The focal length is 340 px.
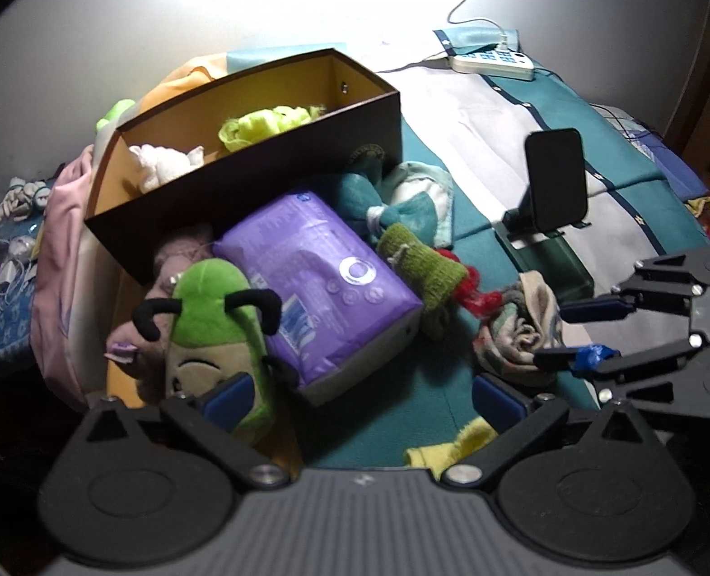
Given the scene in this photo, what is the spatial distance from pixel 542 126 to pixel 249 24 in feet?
1.85

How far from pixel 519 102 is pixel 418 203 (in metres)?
0.37

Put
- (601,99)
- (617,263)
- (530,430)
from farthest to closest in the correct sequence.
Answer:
(601,99), (617,263), (530,430)

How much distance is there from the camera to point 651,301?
0.14m

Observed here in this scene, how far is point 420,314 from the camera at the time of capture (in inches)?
8.91

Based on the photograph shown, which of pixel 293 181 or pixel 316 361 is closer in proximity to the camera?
pixel 316 361

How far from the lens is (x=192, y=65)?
1.447 ft

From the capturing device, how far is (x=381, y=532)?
0.04 m

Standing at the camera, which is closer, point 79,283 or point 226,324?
point 226,324

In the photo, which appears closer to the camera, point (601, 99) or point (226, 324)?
point (226, 324)

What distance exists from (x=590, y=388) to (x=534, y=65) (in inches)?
26.29

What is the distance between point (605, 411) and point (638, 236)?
0.36 m

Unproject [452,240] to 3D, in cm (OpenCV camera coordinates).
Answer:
(9.4, -4.7, 31.4)

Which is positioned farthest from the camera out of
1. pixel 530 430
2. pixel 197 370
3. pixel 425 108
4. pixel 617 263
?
pixel 425 108

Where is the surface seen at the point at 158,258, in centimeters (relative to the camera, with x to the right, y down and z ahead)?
(-17.0, -2.6, 25.4)

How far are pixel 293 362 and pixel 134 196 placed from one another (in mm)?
343

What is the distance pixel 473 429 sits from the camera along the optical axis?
17.6 cm

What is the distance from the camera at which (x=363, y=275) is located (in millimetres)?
223

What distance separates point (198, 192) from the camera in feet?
0.84

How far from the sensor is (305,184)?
29.1 cm

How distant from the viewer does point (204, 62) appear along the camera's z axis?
472 millimetres

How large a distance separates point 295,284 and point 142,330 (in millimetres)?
107

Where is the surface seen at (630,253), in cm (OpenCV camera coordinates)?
(31.0, -4.1, 28.5)
